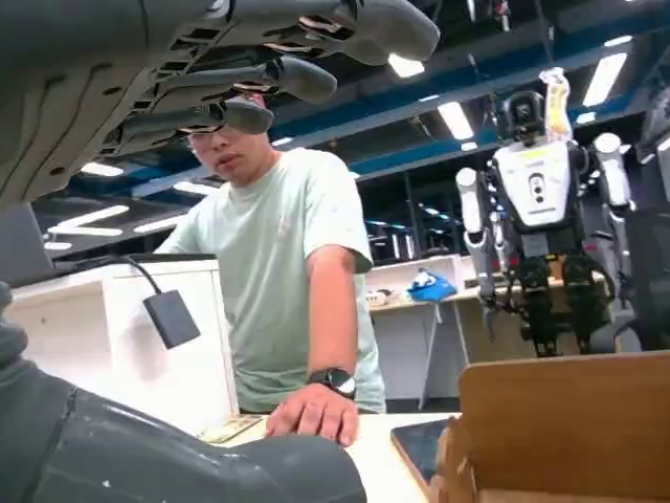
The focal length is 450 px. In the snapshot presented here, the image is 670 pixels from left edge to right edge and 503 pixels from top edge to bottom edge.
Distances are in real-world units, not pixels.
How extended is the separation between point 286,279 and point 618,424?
728 mm

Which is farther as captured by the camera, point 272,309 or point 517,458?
point 272,309

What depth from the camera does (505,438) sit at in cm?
20.8

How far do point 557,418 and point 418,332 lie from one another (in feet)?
7.249

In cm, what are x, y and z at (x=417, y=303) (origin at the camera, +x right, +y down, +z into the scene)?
(42.9, 27.2, 236.0)

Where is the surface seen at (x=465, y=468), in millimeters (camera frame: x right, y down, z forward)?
(61, 103, 210)

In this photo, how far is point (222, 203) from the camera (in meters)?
0.965

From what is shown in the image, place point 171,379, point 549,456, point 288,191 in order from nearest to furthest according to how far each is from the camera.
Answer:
point 549,456 → point 171,379 → point 288,191

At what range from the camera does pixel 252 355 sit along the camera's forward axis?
0.899 m

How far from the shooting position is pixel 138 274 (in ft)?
1.871

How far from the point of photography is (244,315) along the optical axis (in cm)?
91.8

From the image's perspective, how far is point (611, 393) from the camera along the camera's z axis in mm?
189

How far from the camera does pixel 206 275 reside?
67.5cm

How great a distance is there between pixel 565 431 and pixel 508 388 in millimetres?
29

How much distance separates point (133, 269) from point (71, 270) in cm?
8.9

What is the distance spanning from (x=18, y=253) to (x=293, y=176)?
48.2cm

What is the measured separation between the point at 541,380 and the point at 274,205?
739mm

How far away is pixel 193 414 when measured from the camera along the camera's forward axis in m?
0.605

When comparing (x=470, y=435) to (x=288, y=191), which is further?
(x=288, y=191)

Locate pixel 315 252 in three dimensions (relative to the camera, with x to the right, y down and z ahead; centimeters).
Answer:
(-3.3, 0.1, 76.1)

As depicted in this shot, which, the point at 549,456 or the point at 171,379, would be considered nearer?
the point at 549,456

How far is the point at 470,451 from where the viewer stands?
0.703 feet

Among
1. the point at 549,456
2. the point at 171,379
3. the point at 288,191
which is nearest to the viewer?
the point at 549,456
